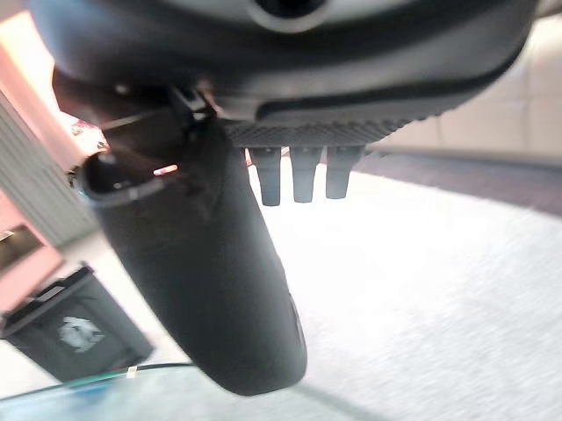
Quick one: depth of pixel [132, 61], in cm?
approx. 4.7 centimetres
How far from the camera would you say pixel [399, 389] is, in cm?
approx. 42.0 centimetres
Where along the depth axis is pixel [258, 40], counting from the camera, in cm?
approx. 4.5 centimetres
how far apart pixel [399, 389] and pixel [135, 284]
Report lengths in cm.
approx. 49.2 centimetres
